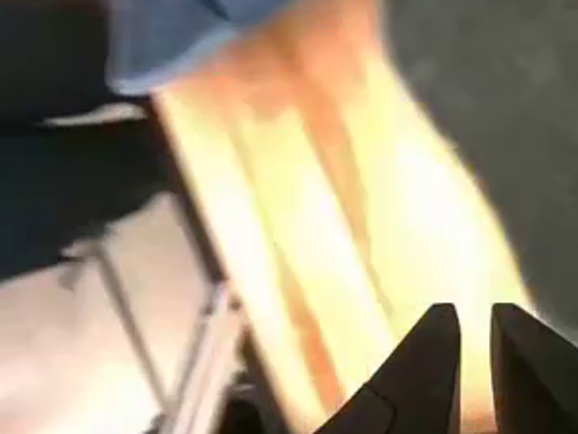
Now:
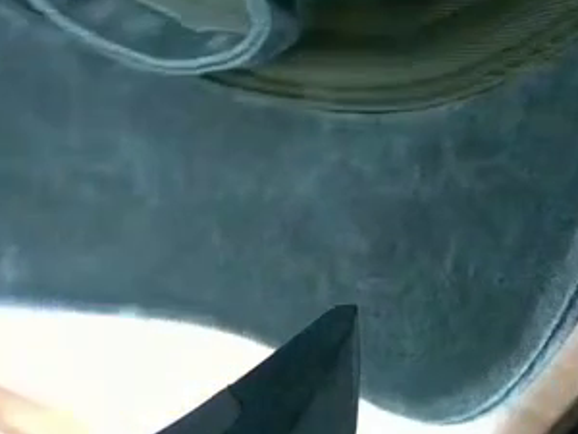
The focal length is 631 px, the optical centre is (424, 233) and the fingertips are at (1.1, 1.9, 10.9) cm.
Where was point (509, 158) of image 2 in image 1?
out of view
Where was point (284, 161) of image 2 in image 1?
out of view
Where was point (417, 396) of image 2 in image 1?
[566, 318]
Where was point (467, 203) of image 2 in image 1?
out of view
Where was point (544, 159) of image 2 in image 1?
out of view
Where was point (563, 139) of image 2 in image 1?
out of view
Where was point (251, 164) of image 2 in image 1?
out of view
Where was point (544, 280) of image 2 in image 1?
out of view
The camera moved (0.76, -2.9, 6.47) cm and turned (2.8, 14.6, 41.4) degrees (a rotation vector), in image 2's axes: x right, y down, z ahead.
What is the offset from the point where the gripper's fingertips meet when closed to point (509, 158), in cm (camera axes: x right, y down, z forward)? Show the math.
In image 1: out of view, so can't triangulate
Depth ≈ 14.7 cm
Right of the camera = (x - centre x) * depth / focal length = (509 - 424) * 14.7 / 631 = 2.0 cm
Down from the camera = (y - centre y) * depth / focal length = (158 - 233) * 14.7 / 631 = -1.7 cm
From the fingertips = (right, down, depth) - fingertips = (2.0, -1.7, 14.7) - (1.1, 1.9, 10.9) = (0.9, -3.6, 3.8) cm
Between the fingers? no
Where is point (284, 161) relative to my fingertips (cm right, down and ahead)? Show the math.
In image 1: out of view, so can't triangulate
Depth ≈ 15.6 cm
Right of the camera = (x - centre x) * depth / focal length = (284 - 424) * 15.6 / 631 = -3.5 cm
Down from the camera = (y - centre y) * depth / focal length = (161 - 233) * 15.6 / 631 = -1.8 cm
From the fingertips = (right, down, depth) - fingertips = (-3.5, -1.8, 15.6) - (1.1, 1.9, 10.9) = (-4.6, -3.7, 4.7) cm
Between the fingers? no
